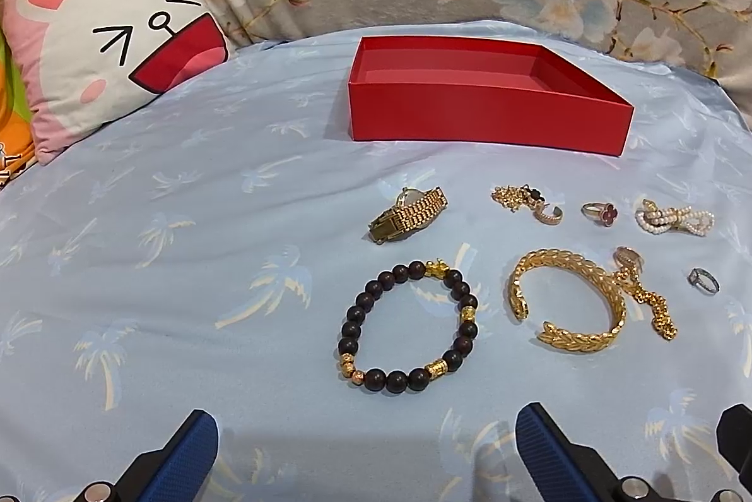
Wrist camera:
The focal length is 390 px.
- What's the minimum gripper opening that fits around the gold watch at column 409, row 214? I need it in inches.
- 0.8 in
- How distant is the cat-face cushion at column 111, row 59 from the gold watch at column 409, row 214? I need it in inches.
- 20.1 in
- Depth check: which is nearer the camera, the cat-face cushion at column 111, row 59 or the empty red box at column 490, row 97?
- The empty red box
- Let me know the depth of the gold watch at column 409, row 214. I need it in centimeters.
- 20.1 cm
